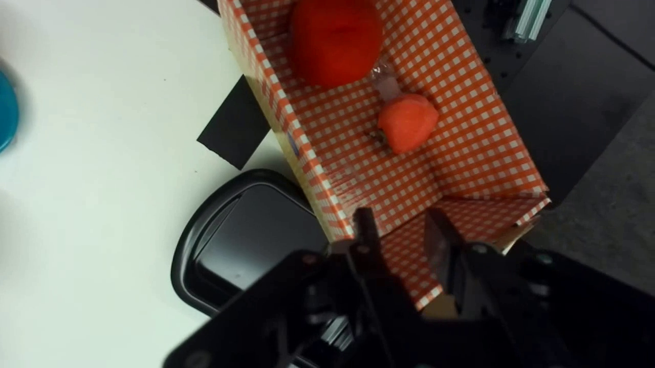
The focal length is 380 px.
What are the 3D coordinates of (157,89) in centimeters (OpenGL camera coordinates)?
(-15.5, 8.6, -34.0)

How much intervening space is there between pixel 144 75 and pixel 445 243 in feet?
1.01

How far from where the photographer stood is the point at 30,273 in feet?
1.17

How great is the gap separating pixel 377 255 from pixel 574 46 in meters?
0.44

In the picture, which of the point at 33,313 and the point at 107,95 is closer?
the point at 107,95

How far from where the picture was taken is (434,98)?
357 millimetres

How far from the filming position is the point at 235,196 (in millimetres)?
352

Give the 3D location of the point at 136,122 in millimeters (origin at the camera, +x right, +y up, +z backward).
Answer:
(-176, 57, -343)

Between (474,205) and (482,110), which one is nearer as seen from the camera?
(482,110)

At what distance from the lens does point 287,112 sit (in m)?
0.24

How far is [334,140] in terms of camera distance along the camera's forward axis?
0.36 metres

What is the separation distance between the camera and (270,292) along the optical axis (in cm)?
10.4

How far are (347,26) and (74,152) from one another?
265 millimetres

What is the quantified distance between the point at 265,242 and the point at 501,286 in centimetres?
30.7

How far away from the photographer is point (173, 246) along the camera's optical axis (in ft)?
1.21

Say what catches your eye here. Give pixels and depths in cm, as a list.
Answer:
- red checked box (348, 153): 36.1 cm

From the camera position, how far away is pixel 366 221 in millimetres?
152
